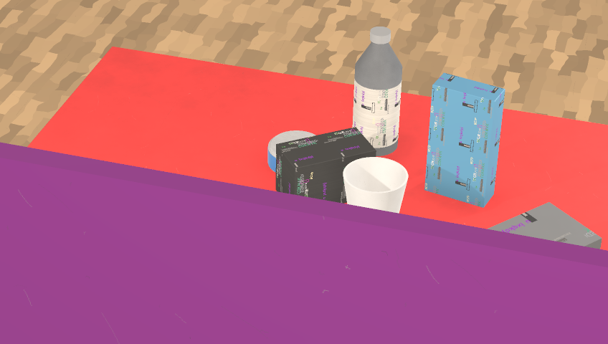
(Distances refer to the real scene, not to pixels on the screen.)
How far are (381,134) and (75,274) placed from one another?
3.379 ft

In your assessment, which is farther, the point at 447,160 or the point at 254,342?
the point at 447,160

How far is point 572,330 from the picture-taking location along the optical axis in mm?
1030

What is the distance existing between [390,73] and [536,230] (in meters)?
0.339

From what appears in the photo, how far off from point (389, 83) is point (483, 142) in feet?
0.595

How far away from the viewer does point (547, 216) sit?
191.1 centimetres

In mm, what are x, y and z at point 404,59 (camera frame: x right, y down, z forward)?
(293, -327, 4156)

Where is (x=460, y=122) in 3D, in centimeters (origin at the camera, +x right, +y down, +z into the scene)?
(21.7, -6.9, 197.4)

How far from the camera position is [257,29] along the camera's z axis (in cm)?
429.6

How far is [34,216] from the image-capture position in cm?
111.9

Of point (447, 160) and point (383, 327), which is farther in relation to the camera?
point (447, 160)

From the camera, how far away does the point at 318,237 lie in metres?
1.050

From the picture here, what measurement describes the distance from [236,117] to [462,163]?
1.309 ft

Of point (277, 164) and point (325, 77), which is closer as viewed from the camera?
point (277, 164)

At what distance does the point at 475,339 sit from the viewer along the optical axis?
1.060 meters

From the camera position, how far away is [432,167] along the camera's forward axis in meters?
2.035

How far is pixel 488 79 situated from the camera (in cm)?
406.6
